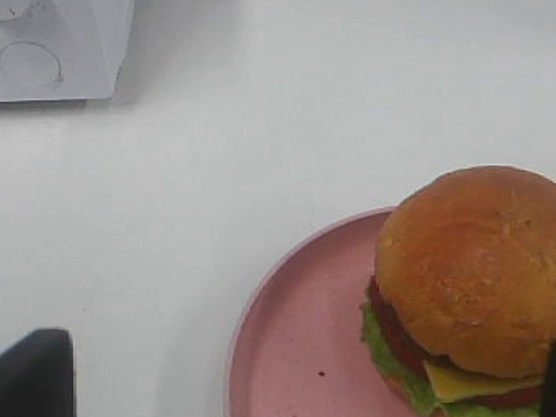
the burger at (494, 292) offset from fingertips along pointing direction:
18 cm
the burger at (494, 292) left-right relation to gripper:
Right
